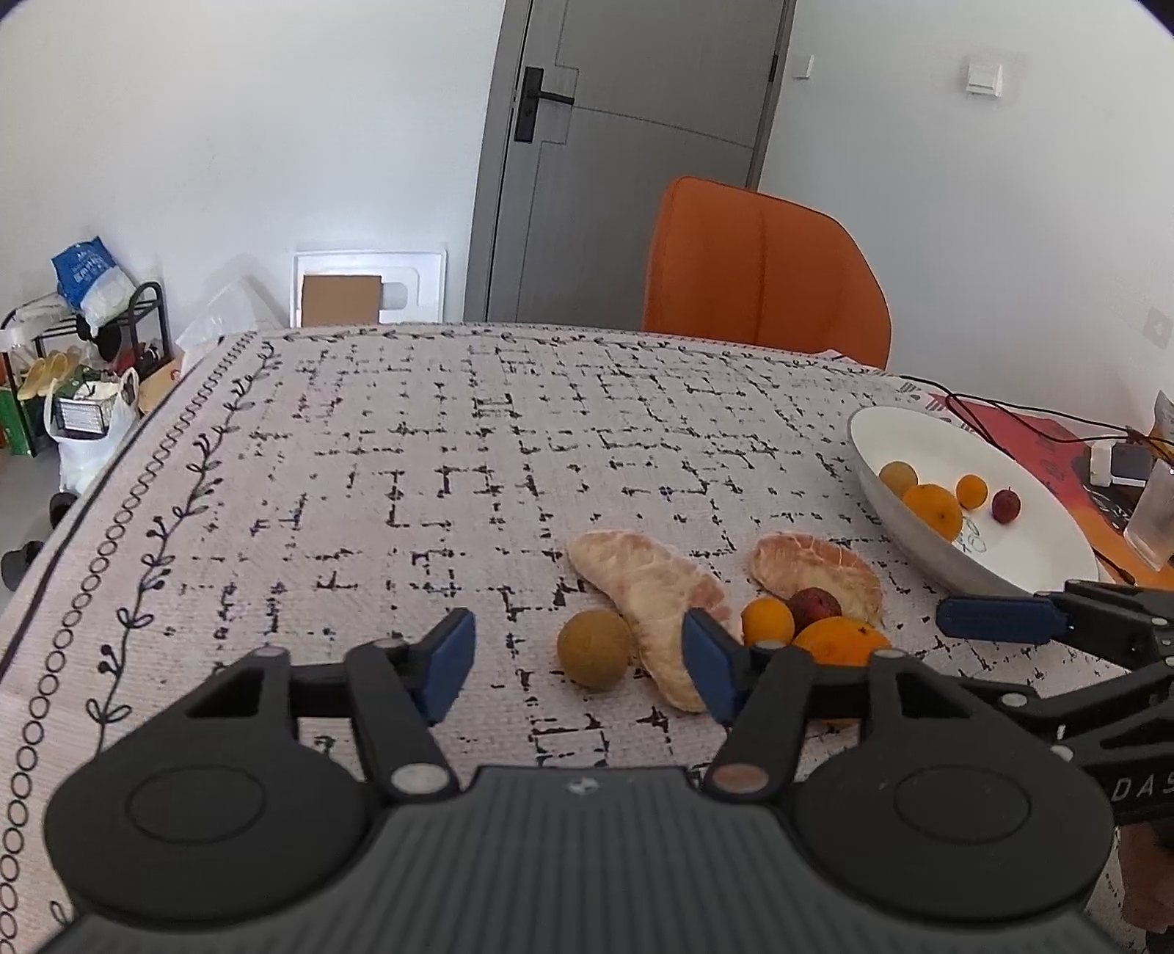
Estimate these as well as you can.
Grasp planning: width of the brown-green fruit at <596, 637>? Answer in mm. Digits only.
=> 24
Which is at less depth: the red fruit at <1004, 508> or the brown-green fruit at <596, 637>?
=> brown-green fruit
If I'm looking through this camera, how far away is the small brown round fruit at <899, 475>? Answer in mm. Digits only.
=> 296
